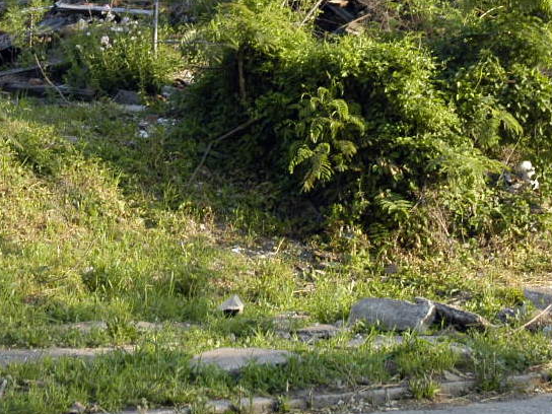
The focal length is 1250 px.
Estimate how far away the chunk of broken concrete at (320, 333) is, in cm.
926.6
